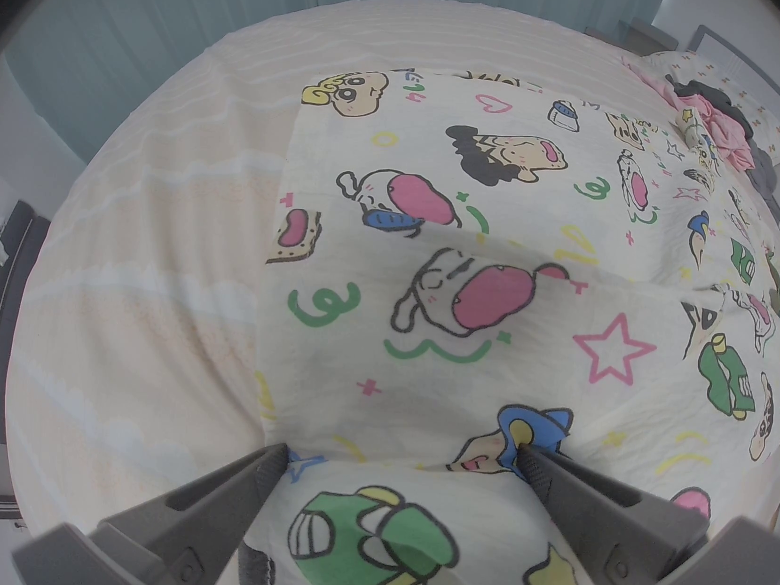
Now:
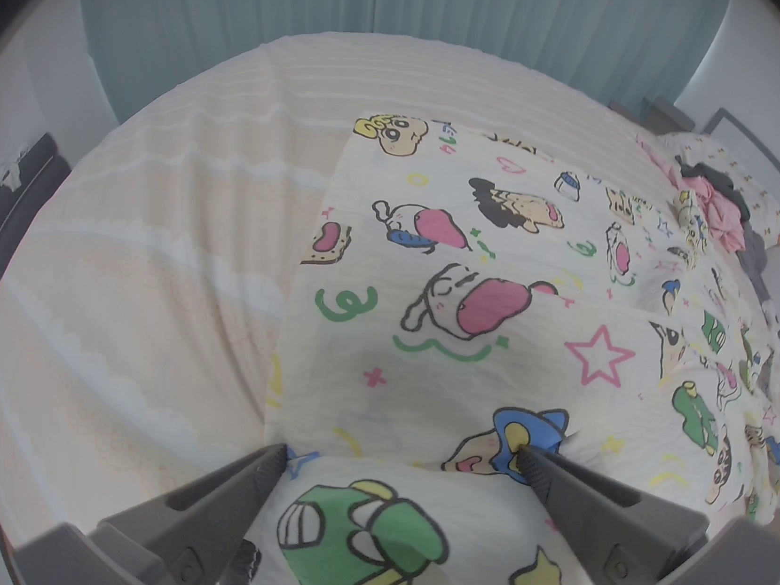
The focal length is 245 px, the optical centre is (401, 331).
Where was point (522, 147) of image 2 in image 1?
[502, 81]
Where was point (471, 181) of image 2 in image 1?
[448, 130]
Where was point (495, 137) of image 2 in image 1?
[469, 75]
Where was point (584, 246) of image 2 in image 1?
[594, 185]
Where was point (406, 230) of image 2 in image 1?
[382, 206]
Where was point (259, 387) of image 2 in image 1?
[251, 408]
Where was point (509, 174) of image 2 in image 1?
[493, 114]
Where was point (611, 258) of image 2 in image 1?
[627, 192]
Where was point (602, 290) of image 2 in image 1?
[621, 238]
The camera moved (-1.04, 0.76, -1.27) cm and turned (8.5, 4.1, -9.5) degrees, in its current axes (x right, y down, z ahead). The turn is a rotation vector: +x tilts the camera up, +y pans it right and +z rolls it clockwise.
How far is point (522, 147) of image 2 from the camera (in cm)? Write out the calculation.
Same point in image 1: (502, 81)
Lens distortion: too large to triangulate
Depth by eye ~ 15.7 cm
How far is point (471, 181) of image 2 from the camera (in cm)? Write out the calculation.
Same point in image 1: (448, 130)
Lens distortion: too large to triangulate
Depth by eye ~ 13.2 cm
